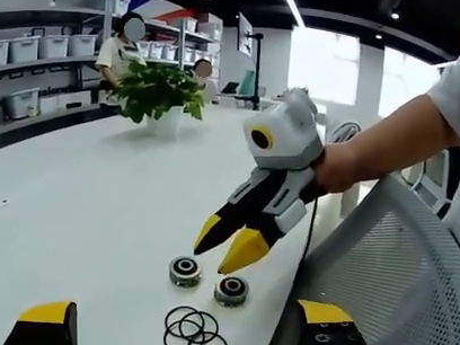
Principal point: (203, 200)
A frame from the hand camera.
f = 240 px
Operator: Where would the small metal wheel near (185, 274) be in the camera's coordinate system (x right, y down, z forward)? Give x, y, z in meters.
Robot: (-0.013, 0.099, 0.294)
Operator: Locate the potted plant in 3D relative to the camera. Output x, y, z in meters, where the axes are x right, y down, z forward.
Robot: (-0.134, -0.380, 0.803)
